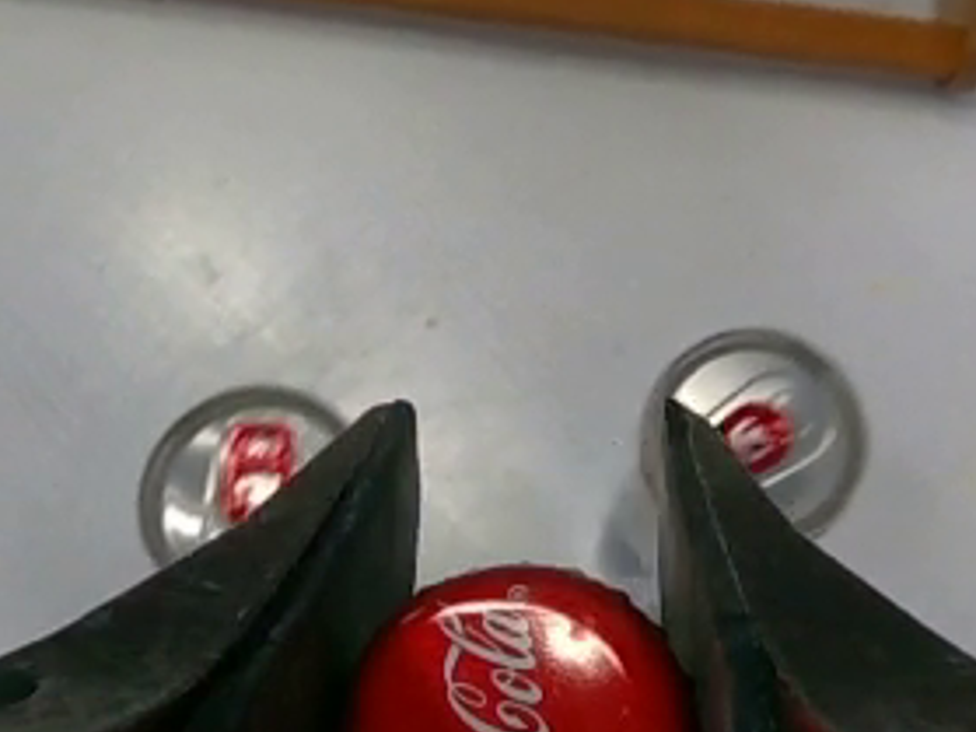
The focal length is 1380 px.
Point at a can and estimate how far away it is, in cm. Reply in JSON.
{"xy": [243, 443], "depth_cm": 30.4}
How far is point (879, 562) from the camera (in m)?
0.439
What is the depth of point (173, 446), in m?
0.304
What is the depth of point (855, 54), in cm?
48.1
